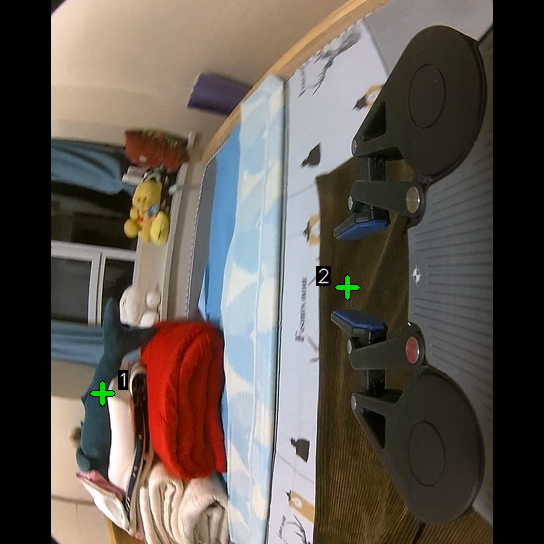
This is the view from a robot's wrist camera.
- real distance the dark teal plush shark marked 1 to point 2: 90 cm
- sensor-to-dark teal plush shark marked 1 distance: 67 cm
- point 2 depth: 39 cm
